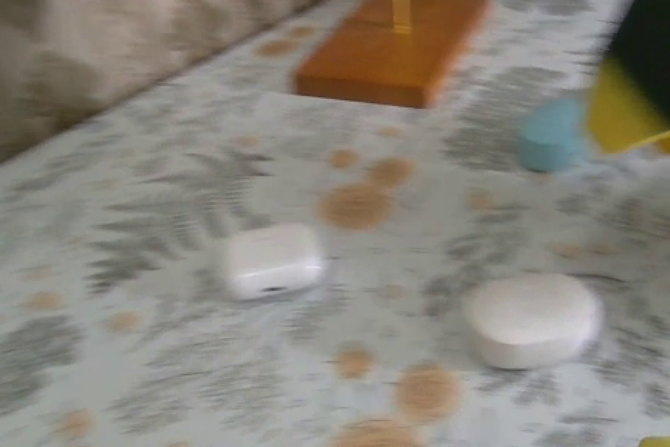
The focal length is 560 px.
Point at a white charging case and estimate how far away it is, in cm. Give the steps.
Position in the image: (539, 318)
Edges: (526, 276), (544, 365)
Span in the image = sqrt((544 - 526)^2 + (365 - 276)^2) = 91 px
Physical span ≈ 4.3 cm
Distance from the camera = focal length * physical span / span in the image = 560 * 4.3 / 91 = 26.5 cm
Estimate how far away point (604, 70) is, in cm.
19.0
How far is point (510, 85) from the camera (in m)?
0.446
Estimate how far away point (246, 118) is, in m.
0.453
